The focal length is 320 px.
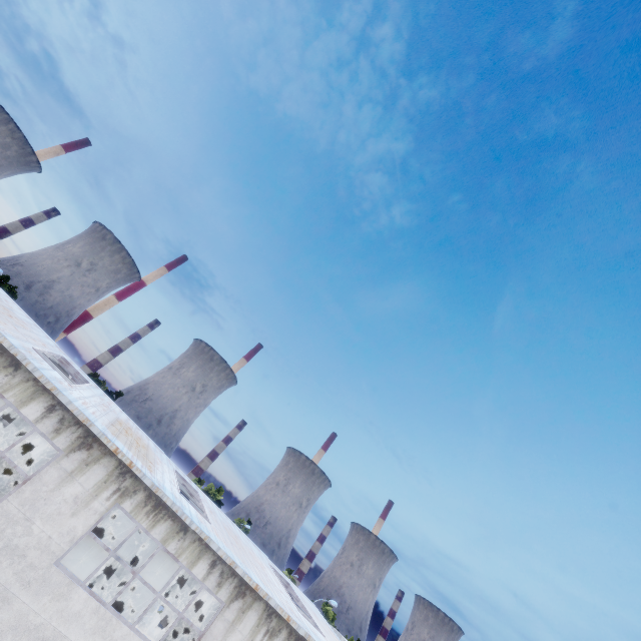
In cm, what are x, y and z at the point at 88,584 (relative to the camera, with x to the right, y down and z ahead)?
(-1575, 1792, 2177)

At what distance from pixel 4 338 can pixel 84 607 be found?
874 cm

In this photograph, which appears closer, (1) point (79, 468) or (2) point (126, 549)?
(1) point (79, 468)

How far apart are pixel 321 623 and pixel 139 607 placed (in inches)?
574

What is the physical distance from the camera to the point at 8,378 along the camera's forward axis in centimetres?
1023

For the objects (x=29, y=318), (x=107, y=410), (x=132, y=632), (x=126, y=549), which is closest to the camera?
(x=132, y=632)

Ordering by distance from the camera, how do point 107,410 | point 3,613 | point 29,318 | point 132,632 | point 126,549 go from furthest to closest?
point 126,549 > point 29,318 > point 107,410 > point 132,632 > point 3,613

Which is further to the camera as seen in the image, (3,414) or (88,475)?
(3,414)

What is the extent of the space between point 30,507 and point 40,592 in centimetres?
244

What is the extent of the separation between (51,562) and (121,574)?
57.5 feet

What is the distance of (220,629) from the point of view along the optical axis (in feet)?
38.1

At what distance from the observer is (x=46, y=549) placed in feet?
32.1

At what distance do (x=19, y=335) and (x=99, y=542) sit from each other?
794cm

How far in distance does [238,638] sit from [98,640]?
15.3ft

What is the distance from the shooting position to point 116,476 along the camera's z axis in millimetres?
11070

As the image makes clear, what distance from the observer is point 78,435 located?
35.4ft

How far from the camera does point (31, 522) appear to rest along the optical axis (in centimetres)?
976

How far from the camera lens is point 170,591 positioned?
24.0 m

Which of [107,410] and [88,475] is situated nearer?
[88,475]

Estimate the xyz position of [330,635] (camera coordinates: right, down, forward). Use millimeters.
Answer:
(497, 16447, 16734)

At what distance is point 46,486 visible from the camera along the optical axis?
10.1 m

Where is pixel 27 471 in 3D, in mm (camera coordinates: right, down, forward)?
(-19781, 10178, 21641)

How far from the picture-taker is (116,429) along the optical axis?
13094 millimetres
